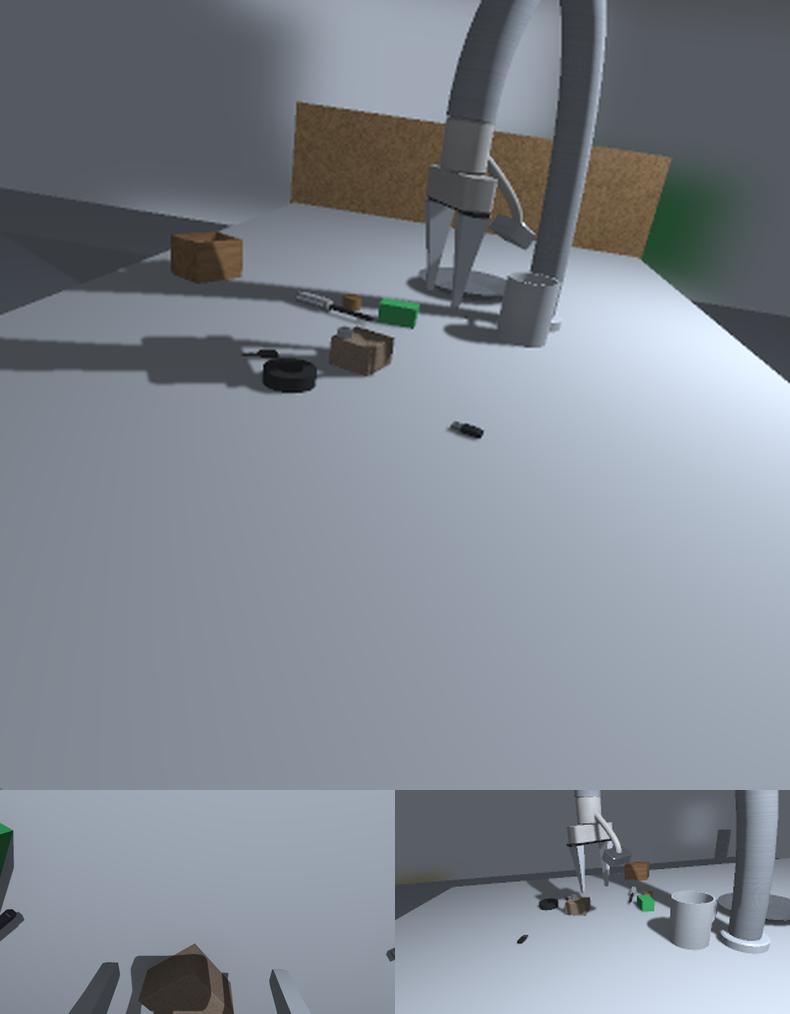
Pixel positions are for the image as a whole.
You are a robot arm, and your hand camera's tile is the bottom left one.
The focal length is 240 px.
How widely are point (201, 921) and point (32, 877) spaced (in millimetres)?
148

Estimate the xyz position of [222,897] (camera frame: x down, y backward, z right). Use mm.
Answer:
(-4, -202, 21)

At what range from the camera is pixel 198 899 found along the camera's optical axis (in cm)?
20.3

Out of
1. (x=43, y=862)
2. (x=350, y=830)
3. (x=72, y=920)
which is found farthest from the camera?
(x=72, y=920)

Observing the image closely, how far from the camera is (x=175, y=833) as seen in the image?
0.177 meters

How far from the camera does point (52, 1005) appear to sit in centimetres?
27.8

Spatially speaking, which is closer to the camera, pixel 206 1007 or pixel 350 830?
pixel 350 830

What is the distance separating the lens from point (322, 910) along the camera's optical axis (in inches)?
8.04

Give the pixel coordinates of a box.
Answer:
[187,986]

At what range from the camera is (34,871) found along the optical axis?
196mm

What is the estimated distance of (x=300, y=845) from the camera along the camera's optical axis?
17.8cm

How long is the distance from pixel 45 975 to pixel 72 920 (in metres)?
0.087

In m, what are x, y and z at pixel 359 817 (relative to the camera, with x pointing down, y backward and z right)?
(-0.060, -0.167, 0.114)

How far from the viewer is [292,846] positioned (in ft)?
0.586

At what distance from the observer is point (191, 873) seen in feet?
0.630

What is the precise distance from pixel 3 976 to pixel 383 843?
0.382m

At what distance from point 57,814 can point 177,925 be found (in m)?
0.128

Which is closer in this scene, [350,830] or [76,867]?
[350,830]
